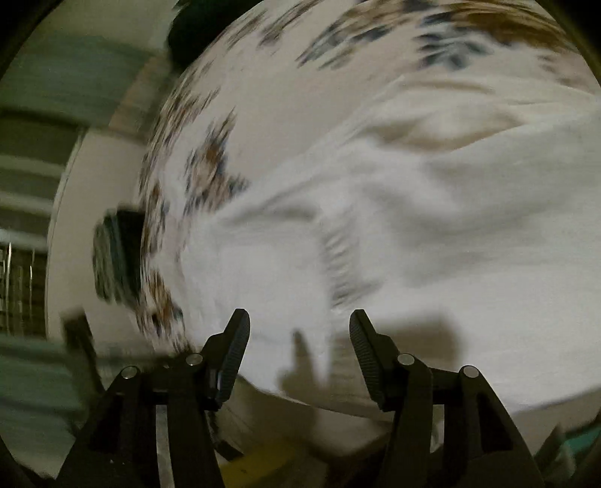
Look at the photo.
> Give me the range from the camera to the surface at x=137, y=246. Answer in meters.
0.788 meters.
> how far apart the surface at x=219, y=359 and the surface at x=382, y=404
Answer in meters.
0.063 meters.
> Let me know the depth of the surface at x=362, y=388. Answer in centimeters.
17.4 centimeters.
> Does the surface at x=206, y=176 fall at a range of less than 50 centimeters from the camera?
Yes.
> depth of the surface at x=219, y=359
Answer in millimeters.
80 millimeters.
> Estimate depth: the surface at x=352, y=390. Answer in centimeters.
18.1 centimeters.
